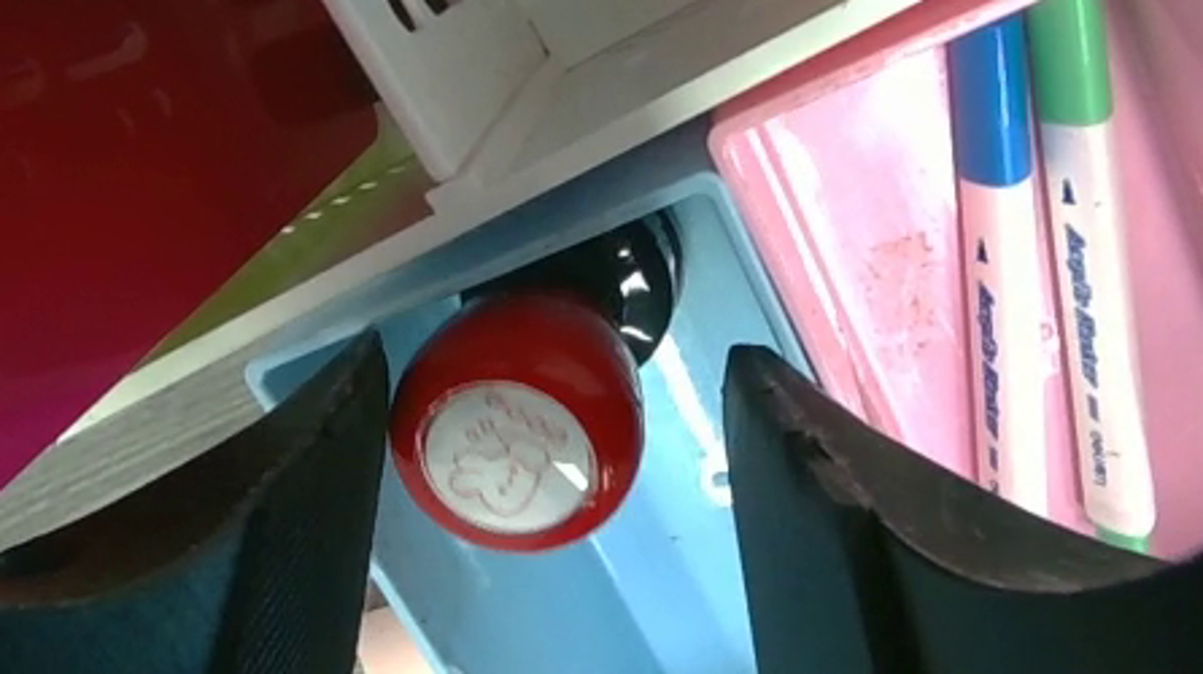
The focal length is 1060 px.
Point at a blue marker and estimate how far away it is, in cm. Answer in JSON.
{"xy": [985, 60], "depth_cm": 18.6}
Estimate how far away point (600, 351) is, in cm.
15.2
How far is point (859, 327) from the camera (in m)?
0.214
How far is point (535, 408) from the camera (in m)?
0.143
